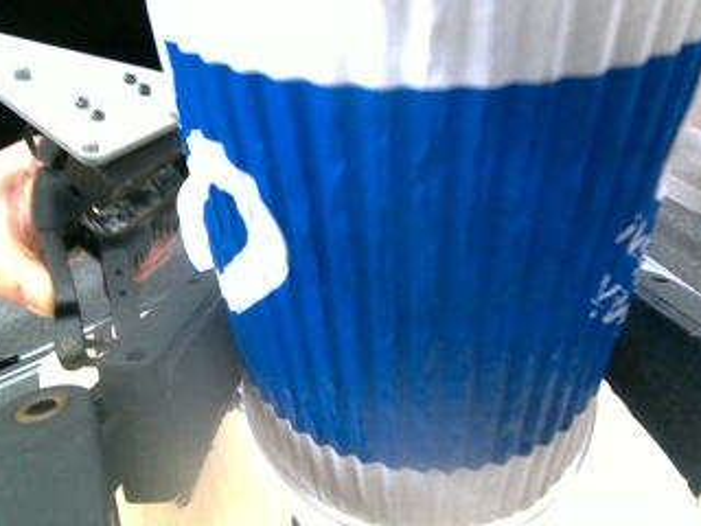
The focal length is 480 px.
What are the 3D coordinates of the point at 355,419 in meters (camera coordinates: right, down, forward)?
(0.001, 0.021, 0.064)

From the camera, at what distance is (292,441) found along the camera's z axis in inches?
2.91

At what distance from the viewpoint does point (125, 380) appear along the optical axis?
65 millimetres

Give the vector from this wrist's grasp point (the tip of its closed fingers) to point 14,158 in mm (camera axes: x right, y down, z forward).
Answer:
(-174, -56, 121)

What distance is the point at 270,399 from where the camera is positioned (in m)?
0.072

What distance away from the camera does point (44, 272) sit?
20.7 centimetres

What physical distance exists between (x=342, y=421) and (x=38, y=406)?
40mm

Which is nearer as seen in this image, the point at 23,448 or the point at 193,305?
the point at 23,448

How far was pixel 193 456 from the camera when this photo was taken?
2.93 inches

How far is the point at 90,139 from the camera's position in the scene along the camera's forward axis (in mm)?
179

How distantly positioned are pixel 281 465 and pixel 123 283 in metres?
0.158

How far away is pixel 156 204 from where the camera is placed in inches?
8.80

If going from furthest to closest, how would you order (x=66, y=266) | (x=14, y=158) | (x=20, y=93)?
(x=14, y=158) → (x=66, y=266) → (x=20, y=93)

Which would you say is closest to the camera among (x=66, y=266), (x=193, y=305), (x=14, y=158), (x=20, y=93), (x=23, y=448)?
(x=23, y=448)

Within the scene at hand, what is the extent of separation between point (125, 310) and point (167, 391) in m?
0.156

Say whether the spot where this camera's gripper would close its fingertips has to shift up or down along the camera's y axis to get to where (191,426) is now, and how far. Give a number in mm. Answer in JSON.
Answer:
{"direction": "down", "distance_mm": 18}

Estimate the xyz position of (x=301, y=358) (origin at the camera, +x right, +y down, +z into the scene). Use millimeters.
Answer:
(-6, 12, 63)

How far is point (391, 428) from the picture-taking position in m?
0.064

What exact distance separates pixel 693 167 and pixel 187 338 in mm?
2162

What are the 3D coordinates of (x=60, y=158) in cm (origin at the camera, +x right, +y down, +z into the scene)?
(-11.9, -4.3, 20.2)

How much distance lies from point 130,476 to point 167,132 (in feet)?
0.539

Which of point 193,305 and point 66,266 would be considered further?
point 66,266

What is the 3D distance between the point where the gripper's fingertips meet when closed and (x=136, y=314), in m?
0.141

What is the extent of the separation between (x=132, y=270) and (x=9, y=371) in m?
1.458

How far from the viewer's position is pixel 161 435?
0.067 m

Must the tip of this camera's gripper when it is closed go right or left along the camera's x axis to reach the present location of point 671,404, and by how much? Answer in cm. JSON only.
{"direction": "right", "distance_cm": 3.8}

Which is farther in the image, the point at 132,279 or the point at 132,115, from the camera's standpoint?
the point at 132,279
